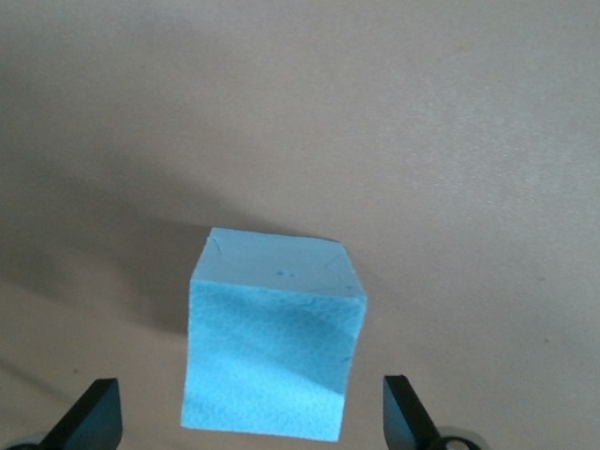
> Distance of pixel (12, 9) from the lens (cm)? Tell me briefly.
Estimated at 16.6 centimeters.
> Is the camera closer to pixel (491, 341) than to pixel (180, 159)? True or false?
False
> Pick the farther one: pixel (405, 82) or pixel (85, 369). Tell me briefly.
pixel (85, 369)
